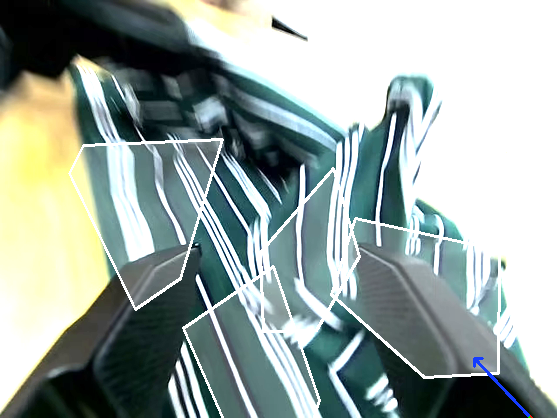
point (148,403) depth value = 6 centimeters.
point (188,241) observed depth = 16 centimeters.
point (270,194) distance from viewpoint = 22 centimeters.
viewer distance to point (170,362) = 8 centimeters.
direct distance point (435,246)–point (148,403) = 21 centimeters.
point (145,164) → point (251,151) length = 9 centimeters.
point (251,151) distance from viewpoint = 23 centimeters.
